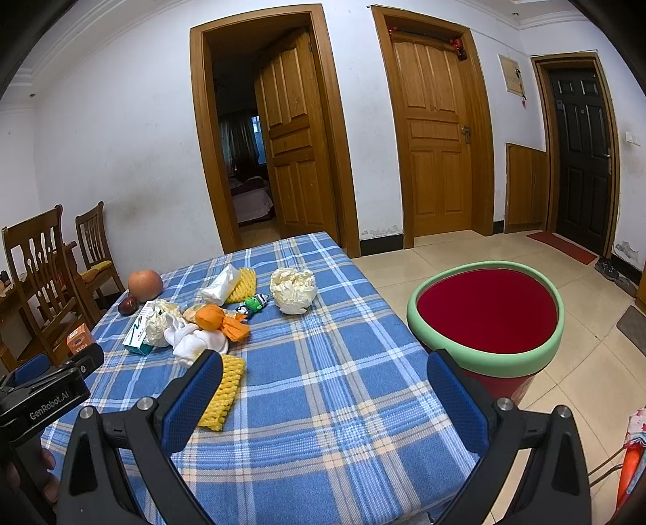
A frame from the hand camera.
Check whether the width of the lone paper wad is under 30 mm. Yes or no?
No.
